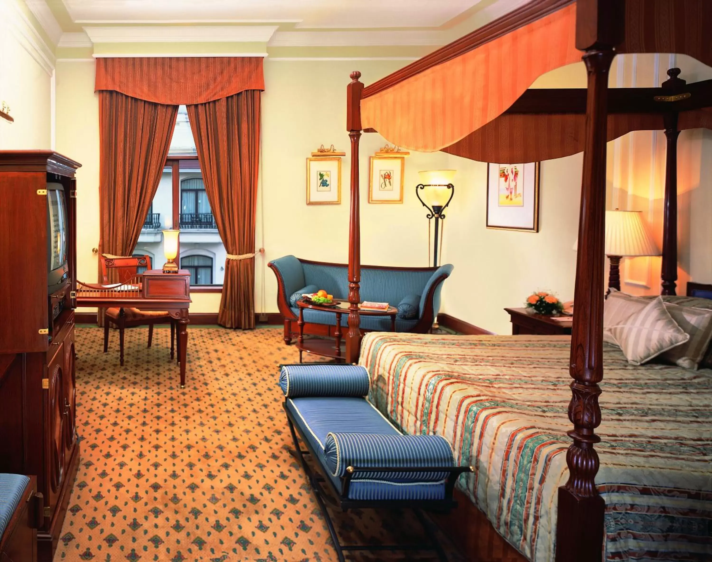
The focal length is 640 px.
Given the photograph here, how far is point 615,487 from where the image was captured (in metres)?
2.18

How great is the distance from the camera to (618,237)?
479 centimetres

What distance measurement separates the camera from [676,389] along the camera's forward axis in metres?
3.33

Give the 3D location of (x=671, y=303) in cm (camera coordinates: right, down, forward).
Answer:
(202, 14, 412)

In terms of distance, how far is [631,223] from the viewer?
188 inches

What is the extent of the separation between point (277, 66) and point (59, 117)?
9.97 ft

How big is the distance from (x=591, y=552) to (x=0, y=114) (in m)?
6.02

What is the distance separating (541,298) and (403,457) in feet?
10.4

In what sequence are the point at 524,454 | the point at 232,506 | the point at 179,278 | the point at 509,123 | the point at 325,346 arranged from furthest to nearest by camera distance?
1. the point at 325,346
2. the point at 179,278
3. the point at 509,123
4. the point at 232,506
5. the point at 524,454

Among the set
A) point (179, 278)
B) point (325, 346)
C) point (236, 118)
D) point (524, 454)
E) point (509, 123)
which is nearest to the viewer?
point (524, 454)

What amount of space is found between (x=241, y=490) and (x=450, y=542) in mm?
1313

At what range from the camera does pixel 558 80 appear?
21.3 feet

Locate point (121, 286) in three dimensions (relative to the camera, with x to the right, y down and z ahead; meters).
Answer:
(-2.26, 0.05, 6.20)

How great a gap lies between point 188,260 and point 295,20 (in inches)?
145

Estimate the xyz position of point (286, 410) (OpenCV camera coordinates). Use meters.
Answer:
(-0.47, 0.86, 4.29)

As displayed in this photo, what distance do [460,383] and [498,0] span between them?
5486mm

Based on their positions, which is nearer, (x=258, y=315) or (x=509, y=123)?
(x=509, y=123)

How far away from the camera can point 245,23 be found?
8.41 m

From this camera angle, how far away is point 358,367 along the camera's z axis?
4.34 m

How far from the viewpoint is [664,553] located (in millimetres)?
2133

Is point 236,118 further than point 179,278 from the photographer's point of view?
Yes

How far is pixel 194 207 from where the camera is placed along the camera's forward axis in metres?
9.30

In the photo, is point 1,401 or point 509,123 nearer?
point 1,401
